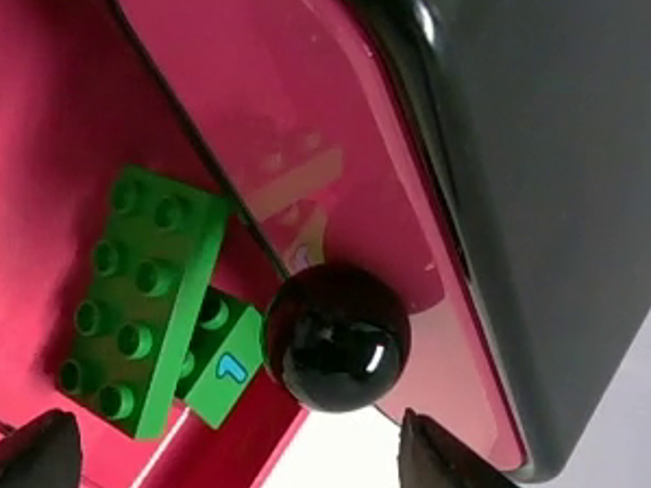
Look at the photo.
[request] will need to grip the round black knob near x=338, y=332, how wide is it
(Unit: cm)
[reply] 2.9
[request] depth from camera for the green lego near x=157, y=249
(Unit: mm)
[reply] 206
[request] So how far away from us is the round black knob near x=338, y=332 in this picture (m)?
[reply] 0.165
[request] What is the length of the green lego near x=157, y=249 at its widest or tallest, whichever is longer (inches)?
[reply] 2.4
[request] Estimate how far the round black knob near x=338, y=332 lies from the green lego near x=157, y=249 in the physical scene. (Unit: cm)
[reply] 6.0
